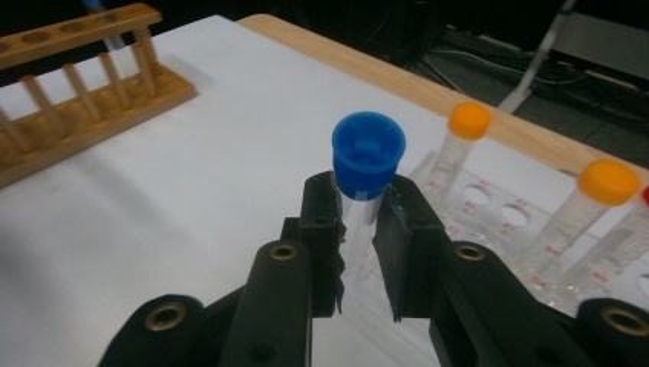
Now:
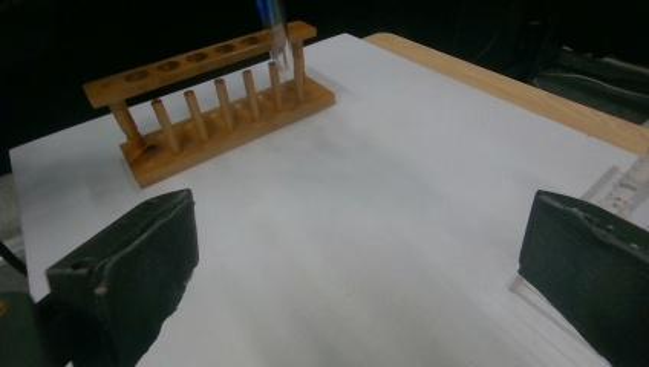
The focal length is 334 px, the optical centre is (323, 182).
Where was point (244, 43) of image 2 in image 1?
[64, 31]
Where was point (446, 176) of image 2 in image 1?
[307, 167]
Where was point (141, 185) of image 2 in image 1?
out of view
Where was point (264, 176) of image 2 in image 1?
[107, 186]
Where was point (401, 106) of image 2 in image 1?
[269, 94]
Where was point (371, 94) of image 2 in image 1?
[238, 82]
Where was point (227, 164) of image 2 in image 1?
[61, 175]
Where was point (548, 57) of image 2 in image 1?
[434, 35]
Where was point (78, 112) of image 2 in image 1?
out of view
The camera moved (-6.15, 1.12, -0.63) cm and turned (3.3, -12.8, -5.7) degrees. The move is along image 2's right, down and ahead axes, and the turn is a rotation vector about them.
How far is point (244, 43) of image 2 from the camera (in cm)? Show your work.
In image 1: (64, 31)
Lens distortion: small
Corrected for the turn = (64, 31) rotated by (-3.3, 12.8, 5.7) degrees = (184, 53)
Disparity in x = 184 - 244 = -60 px
Pixels from centre = 184 - 323 = -139 px
Depth = (focal length * move right - pixels from centre * move ahead) / disparity = (334 * (-6.15) - (-139) * (-0.63)) / (-60) = (-2054.1 - 87.57) / (-60) = -2141.67 / (-60) = 35.7 cm
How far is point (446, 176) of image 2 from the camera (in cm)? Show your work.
In image 1: (307, 167)
Lens distortion: small
Corrected for the turn = (307, 167) rotated by (-3.3, 12.8, 5.7) degrees = (383, 188)
Disparity in x = 383 - 446 = -63 px
Pixels from centre = 383 - 323 = 60 px
Depth = (focal length * move right - pixels from centre * move ahead) / disparity = (334 * (-6.15) - 60 * (-0.63)) / (-63) = (-2054.1 - (-37.8)) / (-63) = -2016.3 / (-63) = 32.0 cm
